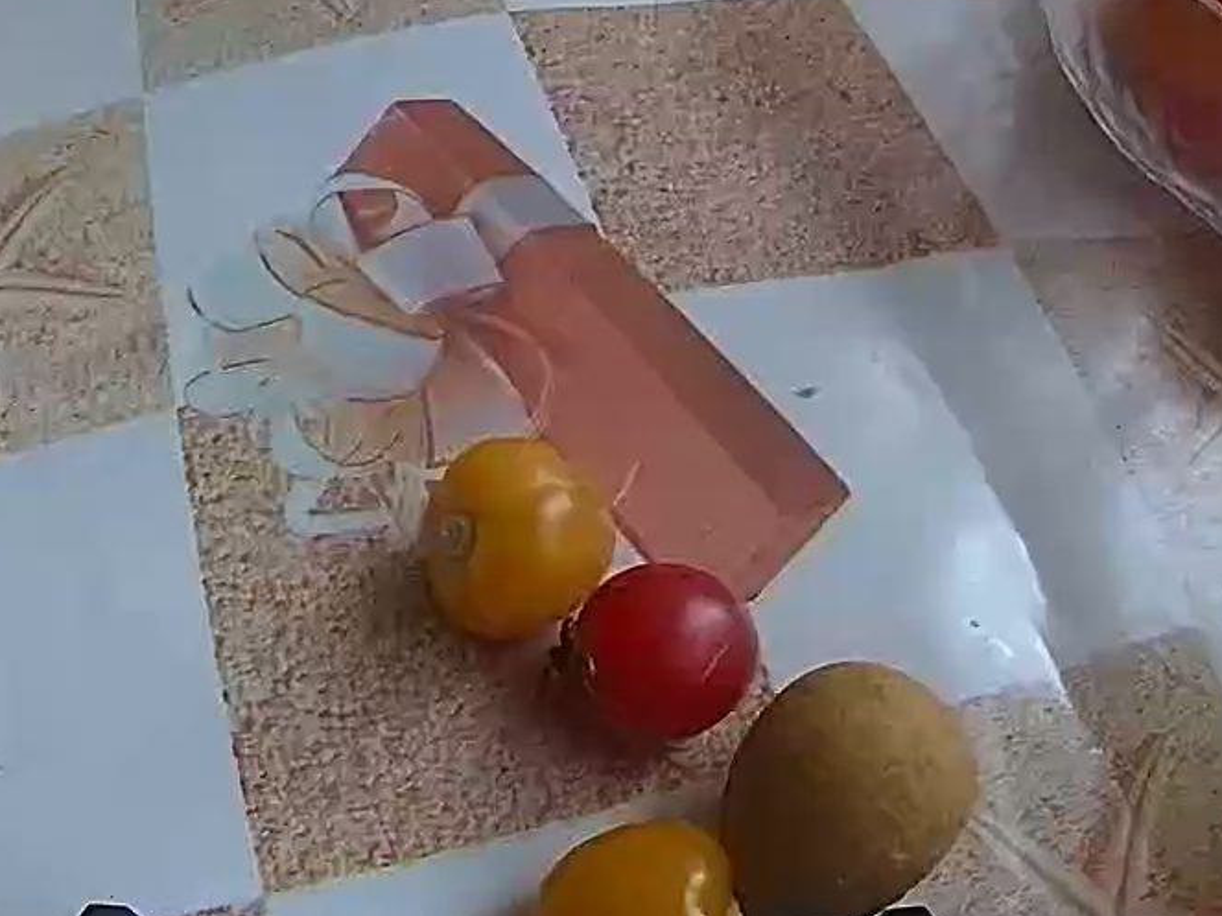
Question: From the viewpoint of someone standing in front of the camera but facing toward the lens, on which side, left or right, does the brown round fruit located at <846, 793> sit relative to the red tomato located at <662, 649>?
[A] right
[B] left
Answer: [B] left

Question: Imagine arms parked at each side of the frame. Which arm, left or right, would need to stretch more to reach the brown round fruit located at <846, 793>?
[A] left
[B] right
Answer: [A] left

